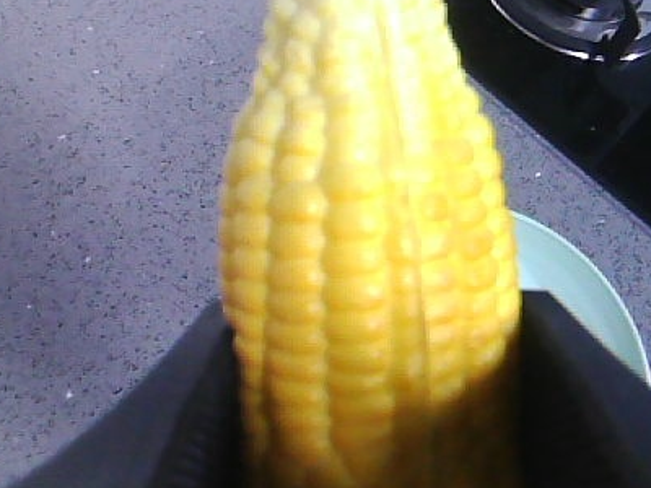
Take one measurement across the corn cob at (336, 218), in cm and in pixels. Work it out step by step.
Real size ≈ 3.9 cm
Edge pixels: (220, 222), (510, 214)
Size in the image = √((510 − 220)² + (222 − 214)²) = 290 px
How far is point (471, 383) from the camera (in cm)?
8.9
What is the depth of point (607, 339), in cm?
47.4
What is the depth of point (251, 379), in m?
0.10
